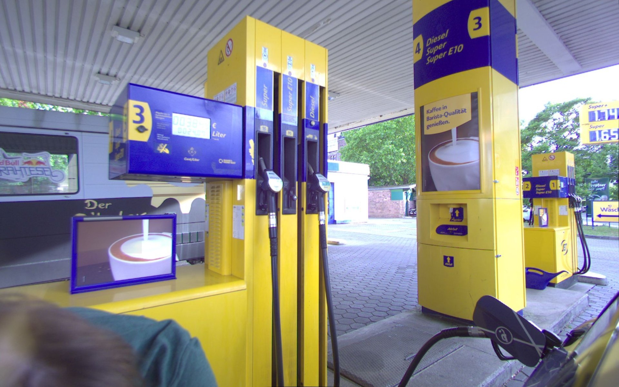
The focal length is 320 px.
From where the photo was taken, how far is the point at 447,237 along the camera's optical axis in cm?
1491

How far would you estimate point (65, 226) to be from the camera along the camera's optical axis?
4265 millimetres

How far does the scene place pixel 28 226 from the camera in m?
4.04

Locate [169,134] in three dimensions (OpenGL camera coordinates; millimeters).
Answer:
(-592, 231, -1395)

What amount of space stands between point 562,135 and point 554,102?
8.09 ft

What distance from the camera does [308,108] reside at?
191 centimetres

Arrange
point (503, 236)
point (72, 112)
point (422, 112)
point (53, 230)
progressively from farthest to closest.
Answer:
point (503, 236)
point (72, 112)
point (53, 230)
point (422, 112)

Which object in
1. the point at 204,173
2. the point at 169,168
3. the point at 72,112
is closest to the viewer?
the point at 169,168

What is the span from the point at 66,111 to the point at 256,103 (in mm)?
4180

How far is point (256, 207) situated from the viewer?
2163 cm

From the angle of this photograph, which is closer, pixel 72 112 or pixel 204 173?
pixel 204 173

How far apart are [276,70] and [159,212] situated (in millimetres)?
4141

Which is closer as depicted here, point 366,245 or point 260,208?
point 366,245

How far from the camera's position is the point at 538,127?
2274 centimetres

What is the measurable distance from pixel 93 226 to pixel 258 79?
13.2ft

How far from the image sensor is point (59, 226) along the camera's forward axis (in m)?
4.21

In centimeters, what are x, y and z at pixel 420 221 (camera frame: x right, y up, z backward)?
(137, -36, -379)

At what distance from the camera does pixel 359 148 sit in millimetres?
39049

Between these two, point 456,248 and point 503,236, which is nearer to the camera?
point 456,248

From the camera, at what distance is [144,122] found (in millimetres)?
1336

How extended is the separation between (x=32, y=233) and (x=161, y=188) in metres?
1.62

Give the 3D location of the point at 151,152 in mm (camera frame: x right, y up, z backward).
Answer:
(-584, 135, -1210)

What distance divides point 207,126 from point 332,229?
17.2 meters
